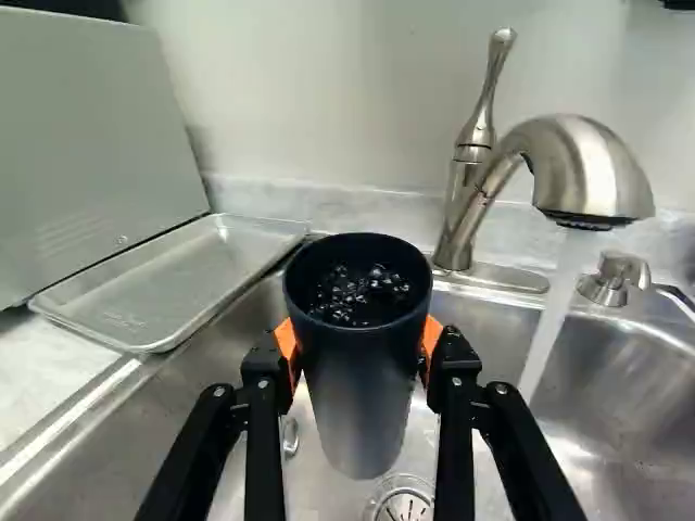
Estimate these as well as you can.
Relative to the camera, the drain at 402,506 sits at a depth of 33 cm.
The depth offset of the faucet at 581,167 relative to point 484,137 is -16 cm.
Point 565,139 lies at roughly 14 cm from the camera.
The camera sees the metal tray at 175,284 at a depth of 37 cm.
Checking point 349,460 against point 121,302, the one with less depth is point 349,460.
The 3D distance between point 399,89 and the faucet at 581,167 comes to 34 cm.
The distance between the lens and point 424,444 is 38 cm.
